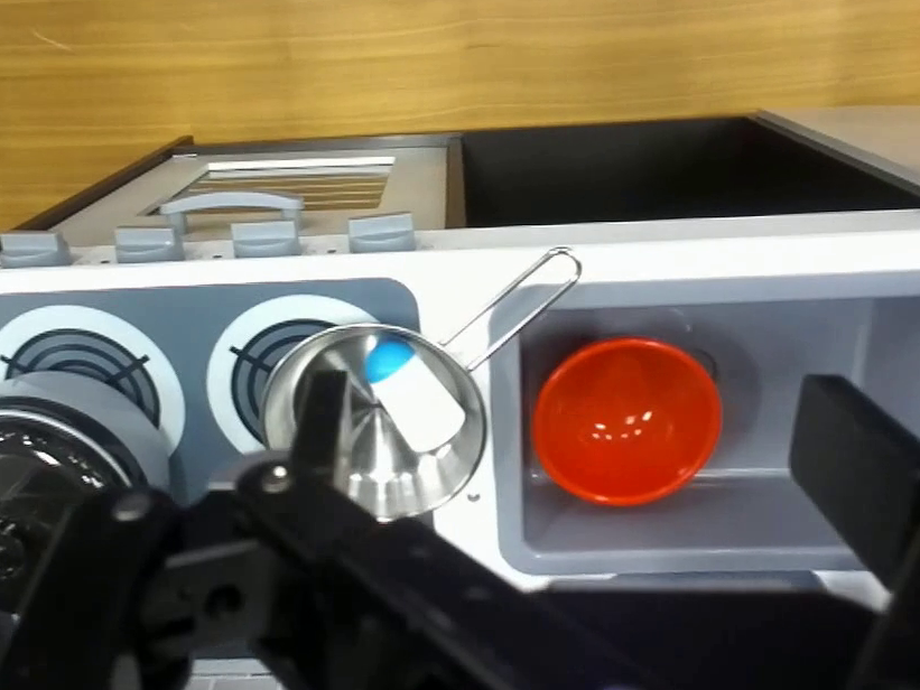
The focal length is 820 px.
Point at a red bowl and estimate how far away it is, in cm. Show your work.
Location: (630, 406)
Edge pixels: (532, 421), (721, 421)
Span in the image = 721 - 532 = 189 px
Physical span ≈ 10.7 cm
Depth = focal length * physical span / span in the image = 820 * 10.7 / 189 = 46.4 cm
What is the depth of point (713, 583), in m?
0.483
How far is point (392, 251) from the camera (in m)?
0.438
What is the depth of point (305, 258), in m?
0.434
